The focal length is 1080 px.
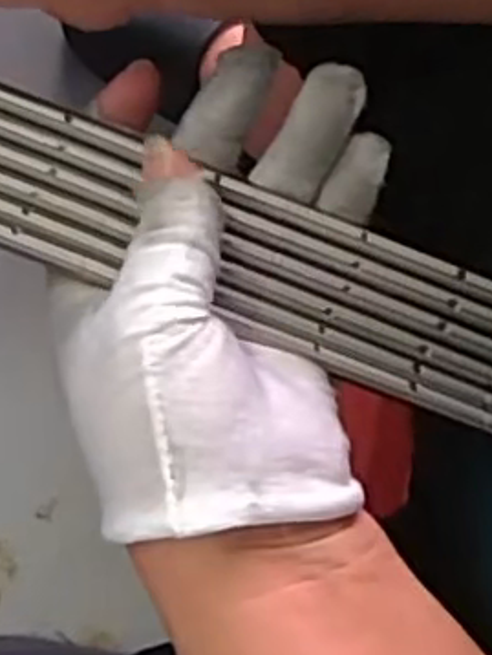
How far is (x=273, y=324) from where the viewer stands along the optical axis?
1.068 feet

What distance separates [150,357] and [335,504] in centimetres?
6.3

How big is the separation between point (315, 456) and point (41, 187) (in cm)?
10.8

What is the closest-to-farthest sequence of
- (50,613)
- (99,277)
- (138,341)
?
(138,341), (99,277), (50,613)

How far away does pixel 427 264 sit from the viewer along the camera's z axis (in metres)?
0.337

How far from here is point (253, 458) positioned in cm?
28.0

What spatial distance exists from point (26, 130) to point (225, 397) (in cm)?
10.0

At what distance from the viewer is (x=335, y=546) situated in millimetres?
292

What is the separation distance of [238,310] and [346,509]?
0.065 metres

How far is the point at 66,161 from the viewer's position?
0.311 meters

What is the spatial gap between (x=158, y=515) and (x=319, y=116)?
0.125 meters

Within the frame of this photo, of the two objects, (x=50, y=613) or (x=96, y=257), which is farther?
(x=50, y=613)

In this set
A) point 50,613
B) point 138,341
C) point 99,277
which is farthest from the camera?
point 50,613

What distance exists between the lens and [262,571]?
11.04 inches

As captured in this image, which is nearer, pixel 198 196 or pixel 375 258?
pixel 198 196

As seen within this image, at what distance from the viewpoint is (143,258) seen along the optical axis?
29.0cm

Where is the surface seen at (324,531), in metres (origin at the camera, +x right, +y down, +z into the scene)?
(0.019, 0.052, 0.291)

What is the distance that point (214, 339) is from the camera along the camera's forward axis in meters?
0.285

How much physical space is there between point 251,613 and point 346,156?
13.5 cm

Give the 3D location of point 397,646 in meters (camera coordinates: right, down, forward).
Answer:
(0.037, 0.079, 0.289)

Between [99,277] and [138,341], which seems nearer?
[138,341]

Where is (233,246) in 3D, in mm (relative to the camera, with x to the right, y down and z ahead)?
(-4, -25, 327)

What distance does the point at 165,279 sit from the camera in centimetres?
28.4
